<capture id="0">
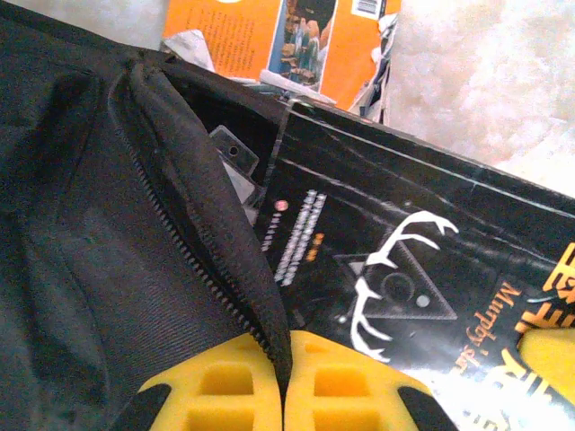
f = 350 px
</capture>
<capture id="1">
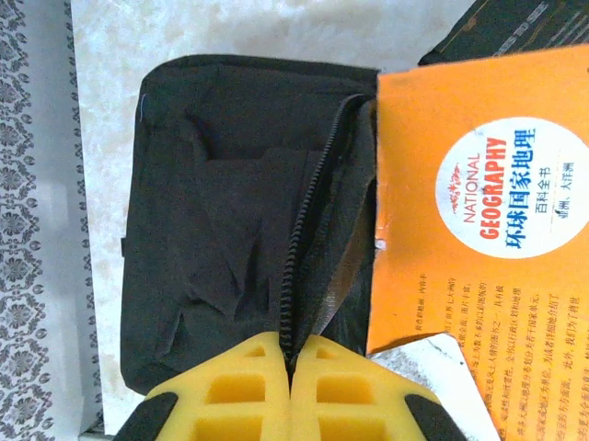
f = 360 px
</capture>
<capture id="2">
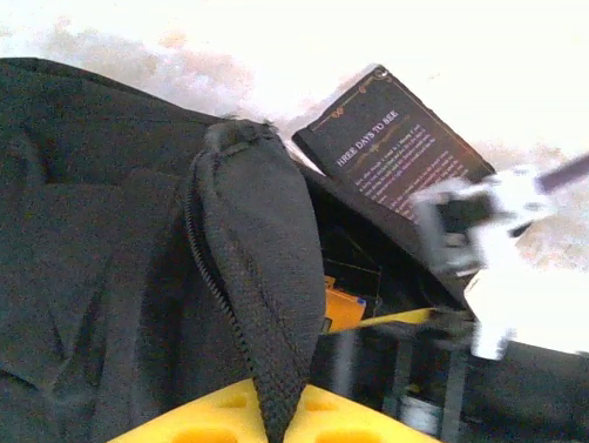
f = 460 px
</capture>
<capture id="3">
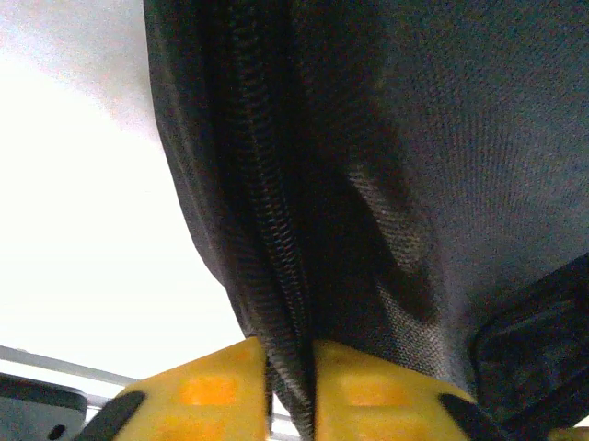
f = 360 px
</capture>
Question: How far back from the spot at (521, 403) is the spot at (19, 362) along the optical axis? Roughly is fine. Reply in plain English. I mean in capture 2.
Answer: Just about 8cm.

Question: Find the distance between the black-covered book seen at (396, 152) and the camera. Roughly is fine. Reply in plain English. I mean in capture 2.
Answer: Depth: 44cm.

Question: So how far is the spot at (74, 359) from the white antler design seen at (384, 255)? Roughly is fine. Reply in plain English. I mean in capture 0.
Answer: About 25cm apart.

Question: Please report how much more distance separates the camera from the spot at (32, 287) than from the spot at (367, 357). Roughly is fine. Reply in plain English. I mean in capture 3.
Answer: by 8cm

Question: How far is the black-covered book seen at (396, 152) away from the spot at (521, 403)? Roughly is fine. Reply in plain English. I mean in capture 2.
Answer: Estimated: 29cm.

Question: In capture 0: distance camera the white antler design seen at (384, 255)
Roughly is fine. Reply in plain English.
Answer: Looks like 18cm.

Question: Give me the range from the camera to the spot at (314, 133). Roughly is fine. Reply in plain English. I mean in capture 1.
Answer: Around 27cm.

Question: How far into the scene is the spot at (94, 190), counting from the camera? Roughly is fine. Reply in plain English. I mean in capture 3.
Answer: Around 15cm.

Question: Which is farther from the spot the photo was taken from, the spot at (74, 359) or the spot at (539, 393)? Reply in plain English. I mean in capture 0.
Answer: Looks like the spot at (74, 359).

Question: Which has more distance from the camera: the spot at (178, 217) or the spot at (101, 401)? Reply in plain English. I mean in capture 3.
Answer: I'd go with the spot at (101, 401).

